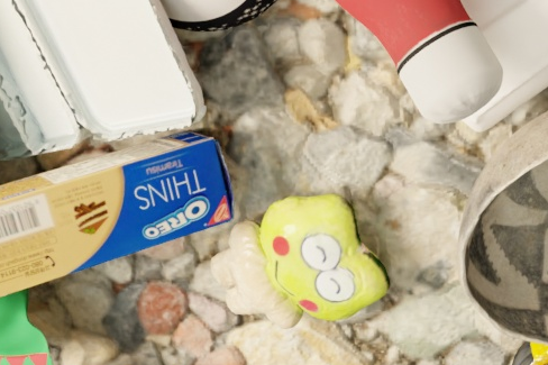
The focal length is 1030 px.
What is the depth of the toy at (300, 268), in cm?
66.2
